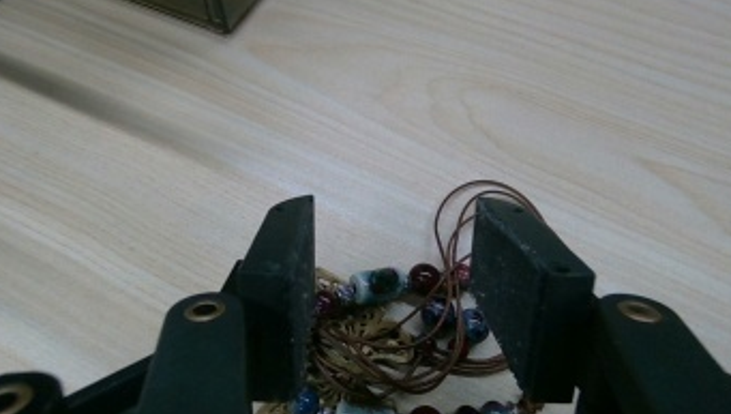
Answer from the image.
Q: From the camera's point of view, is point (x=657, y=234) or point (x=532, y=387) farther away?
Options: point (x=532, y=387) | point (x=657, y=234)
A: point (x=657, y=234)
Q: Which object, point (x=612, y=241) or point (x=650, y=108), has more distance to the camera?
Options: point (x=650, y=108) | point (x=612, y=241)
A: point (x=650, y=108)
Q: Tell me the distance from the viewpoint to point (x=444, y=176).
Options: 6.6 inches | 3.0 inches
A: 6.6 inches
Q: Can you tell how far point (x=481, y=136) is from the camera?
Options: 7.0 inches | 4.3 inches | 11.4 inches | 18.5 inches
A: 7.0 inches
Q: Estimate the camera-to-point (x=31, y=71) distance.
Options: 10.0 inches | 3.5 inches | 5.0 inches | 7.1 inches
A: 7.1 inches
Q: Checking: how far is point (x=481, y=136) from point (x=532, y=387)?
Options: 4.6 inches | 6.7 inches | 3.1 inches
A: 4.6 inches
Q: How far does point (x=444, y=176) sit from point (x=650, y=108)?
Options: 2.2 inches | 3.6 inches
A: 3.6 inches
